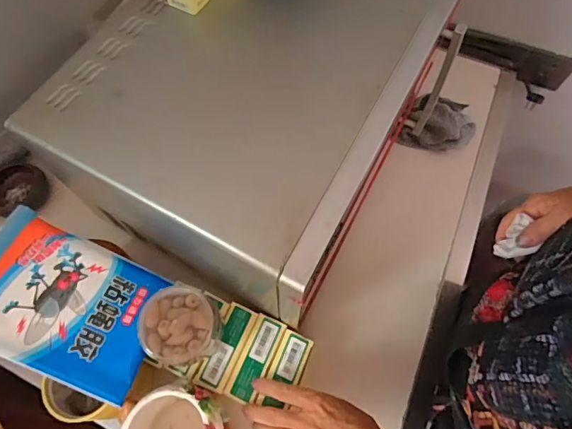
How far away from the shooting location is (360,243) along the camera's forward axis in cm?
69.0

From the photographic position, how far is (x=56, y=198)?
0.67 metres

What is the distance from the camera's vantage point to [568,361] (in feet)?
0.81

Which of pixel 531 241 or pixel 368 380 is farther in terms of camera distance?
pixel 368 380

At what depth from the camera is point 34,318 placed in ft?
1.56

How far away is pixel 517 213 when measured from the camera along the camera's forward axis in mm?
484

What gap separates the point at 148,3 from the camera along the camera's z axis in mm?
493

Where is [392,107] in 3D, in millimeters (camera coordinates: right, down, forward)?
(111, -113, 437)

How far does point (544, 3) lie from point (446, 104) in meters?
0.38

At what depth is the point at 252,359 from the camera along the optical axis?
1.829ft

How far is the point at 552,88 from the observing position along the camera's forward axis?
0.85m

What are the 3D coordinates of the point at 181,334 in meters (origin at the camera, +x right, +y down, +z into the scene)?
(-0.111, 0.124, 0.466)

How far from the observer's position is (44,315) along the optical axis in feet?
1.58

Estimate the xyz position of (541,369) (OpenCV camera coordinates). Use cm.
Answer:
(14.9, 8.8, 26.2)

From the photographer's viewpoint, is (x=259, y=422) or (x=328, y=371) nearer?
(x=259, y=422)

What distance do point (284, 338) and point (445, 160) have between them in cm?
40.4

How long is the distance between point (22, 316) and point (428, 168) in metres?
0.61

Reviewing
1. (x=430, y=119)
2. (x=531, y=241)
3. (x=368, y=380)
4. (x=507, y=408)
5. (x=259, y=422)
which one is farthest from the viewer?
(x=430, y=119)

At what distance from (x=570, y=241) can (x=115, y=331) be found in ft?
1.48

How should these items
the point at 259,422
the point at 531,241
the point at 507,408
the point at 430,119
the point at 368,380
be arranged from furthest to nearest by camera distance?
the point at 430,119
the point at 368,380
the point at 259,422
the point at 531,241
the point at 507,408

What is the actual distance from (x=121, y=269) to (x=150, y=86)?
0.22 metres

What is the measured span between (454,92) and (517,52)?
157 mm

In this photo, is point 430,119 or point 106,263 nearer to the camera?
point 106,263
